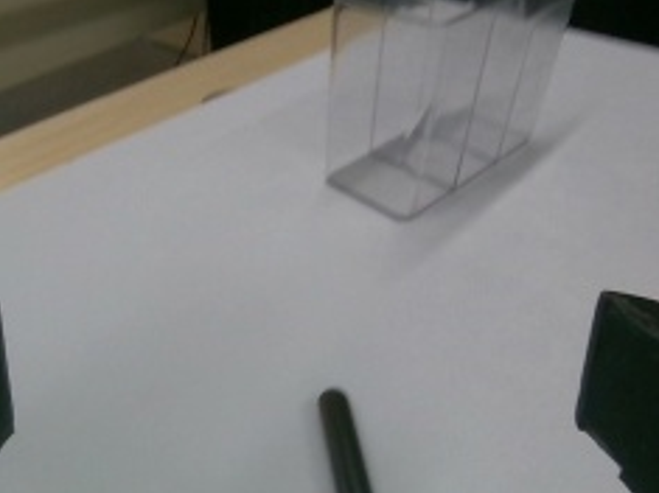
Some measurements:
As the crow flies, the surface at (1,46) to the organizer at (444,74) is 138.3cm.
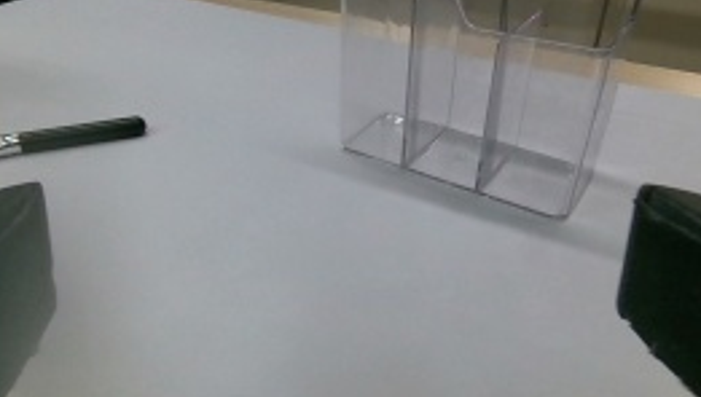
As the crow flies, the surface at (312,124) to the surface at (167,387) is 20.1cm.
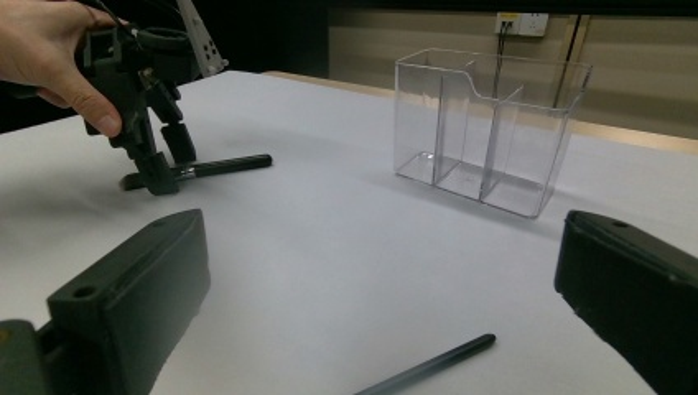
As the crow flies, the surface at (649,66) to the organizer at (484,134) is 131.3cm.
